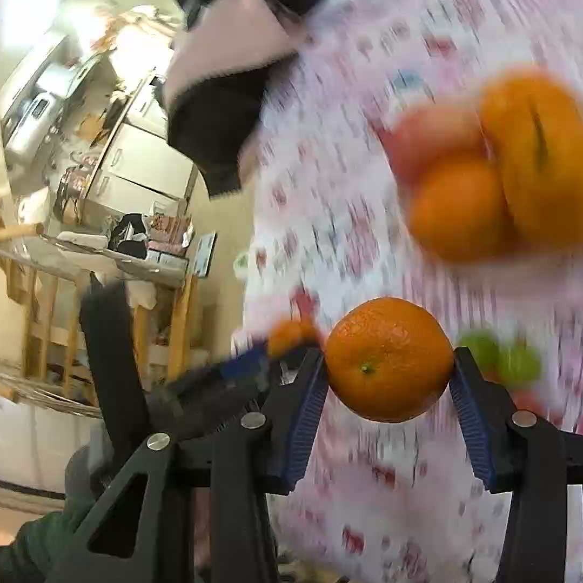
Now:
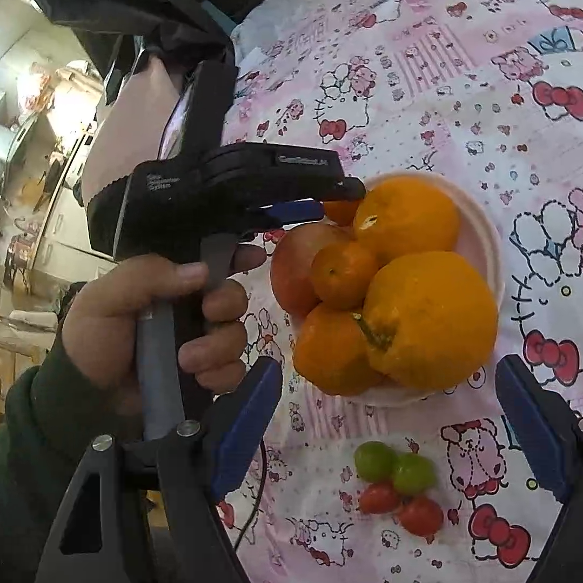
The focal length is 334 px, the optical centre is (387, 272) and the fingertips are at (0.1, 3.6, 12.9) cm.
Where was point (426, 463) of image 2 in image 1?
[536, 349]
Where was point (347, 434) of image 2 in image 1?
[448, 323]
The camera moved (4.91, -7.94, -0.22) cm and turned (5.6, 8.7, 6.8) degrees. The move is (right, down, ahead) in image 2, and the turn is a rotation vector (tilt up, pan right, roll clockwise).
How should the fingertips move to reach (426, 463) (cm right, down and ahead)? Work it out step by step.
Same point in image 1: (536, 349)
Lens distortion: too large to triangulate
Depth ≈ 22.1 cm
Right of the camera ≈ 2.9 cm
Down from the camera ≈ 14.4 cm
Offset = (right, down, depth) - fingertips = (2.9, 14.4, 22.1) - (0.1, 3.6, 12.9) = (2.8, 10.8, 9.2) cm
Between the fingers? no
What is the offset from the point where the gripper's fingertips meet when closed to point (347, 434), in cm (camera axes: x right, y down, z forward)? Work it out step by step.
Same point in image 1: (448, 323)
Lens distortion: too large to triangulate
Depth ≈ 26.4 cm
Right of the camera ≈ -3.5 cm
Down from the camera ≈ 14.1 cm
Offset = (right, down, depth) - fingertips = (-3.5, 14.1, 26.4) - (0.1, 3.6, 12.9) = (-3.6, 10.5, 13.5) cm
Between the fingers? no
